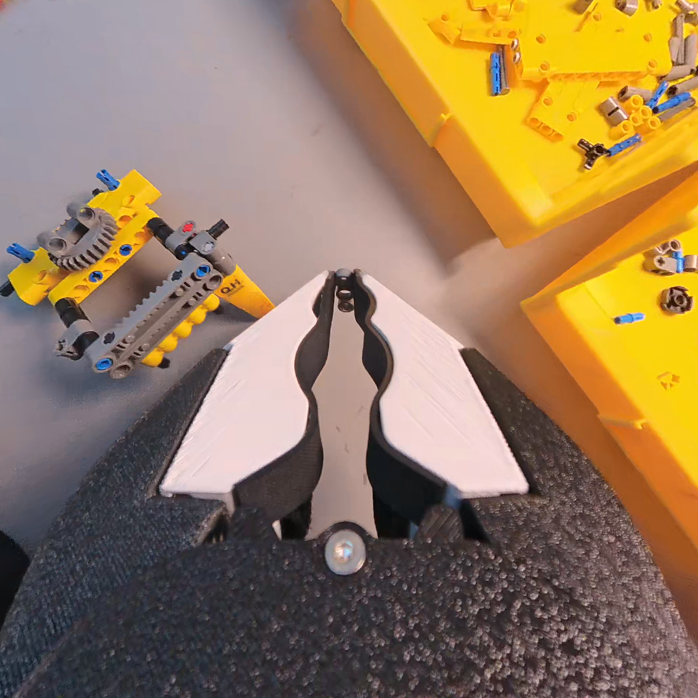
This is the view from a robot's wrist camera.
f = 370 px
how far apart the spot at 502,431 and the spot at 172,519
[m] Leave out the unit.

0.061

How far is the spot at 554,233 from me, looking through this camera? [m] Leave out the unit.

0.203

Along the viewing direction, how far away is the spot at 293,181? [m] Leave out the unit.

0.190

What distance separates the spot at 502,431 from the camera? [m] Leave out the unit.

0.076

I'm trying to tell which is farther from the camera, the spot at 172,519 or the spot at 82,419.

spot at 82,419

